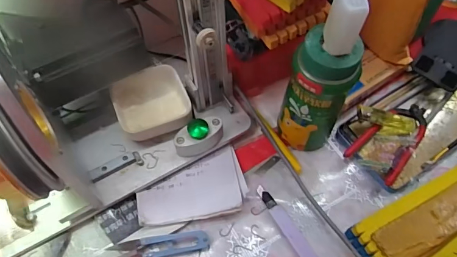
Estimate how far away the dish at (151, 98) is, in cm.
44.4
